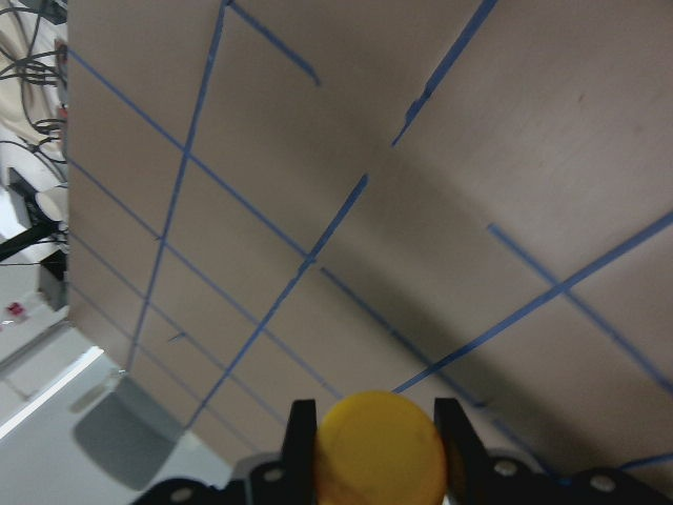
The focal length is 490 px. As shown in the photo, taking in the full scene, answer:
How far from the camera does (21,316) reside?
140.1 cm

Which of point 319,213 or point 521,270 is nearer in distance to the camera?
point 521,270

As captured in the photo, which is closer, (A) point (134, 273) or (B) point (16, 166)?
(A) point (134, 273)

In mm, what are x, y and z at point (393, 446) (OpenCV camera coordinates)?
(16, 54, 137)

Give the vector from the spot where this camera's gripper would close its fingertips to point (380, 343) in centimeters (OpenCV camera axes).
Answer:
(5.2, 7.7, 57.8)

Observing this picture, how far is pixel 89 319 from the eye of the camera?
1.319m

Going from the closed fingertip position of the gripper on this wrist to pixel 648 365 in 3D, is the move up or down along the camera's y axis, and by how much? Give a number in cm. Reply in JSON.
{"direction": "down", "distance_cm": 6.3}

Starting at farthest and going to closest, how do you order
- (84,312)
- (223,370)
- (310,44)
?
(84,312)
(223,370)
(310,44)

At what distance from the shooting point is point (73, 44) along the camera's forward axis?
2.307 ft

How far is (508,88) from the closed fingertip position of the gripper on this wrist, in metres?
0.372

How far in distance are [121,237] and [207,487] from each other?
37.52 inches

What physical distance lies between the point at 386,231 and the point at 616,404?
0.341 meters

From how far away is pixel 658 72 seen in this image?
37.4 centimetres

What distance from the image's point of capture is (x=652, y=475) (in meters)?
0.613

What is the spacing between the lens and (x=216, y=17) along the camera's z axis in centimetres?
55.3

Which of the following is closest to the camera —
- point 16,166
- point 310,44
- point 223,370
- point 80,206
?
point 310,44

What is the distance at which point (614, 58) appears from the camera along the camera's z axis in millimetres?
384

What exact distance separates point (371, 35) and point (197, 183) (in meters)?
0.381

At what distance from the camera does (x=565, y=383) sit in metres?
0.600

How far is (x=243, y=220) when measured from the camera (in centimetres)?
74.0

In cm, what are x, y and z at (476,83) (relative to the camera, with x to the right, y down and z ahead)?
(12.8, -15.7, 44.9)

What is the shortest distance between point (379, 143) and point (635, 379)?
389mm

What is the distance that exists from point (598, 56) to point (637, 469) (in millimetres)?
522

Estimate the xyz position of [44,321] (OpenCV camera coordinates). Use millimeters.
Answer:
(-886, 204, 1475)

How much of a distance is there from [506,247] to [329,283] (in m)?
0.276

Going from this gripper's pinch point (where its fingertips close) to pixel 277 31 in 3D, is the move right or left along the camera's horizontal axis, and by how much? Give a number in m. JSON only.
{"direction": "left", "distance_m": 0.077}

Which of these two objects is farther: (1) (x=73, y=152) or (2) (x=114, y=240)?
(2) (x=114, y=240)
